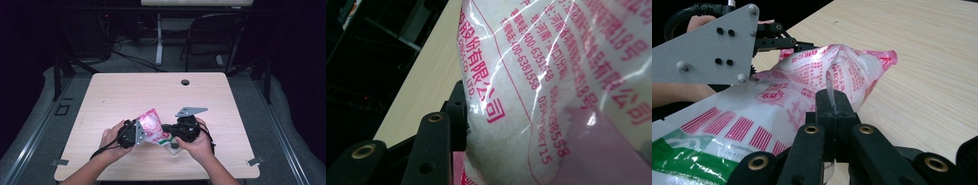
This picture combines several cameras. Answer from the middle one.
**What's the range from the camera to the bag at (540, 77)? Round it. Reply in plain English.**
The camera is separated from the bag at (540, 77) by 2 inches.

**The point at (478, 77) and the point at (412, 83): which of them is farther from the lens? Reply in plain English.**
Measured from the camera, the farther of the point at (478, 77) and the point at (412, 83) is the point at (412, 83).

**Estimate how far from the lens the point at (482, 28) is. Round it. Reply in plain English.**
In this image, the depth of the point at (482, 28) is roughly 3 inches.

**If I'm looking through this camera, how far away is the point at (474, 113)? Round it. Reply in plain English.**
The distance between the lens and the point at (474, 113) is 2 inches.

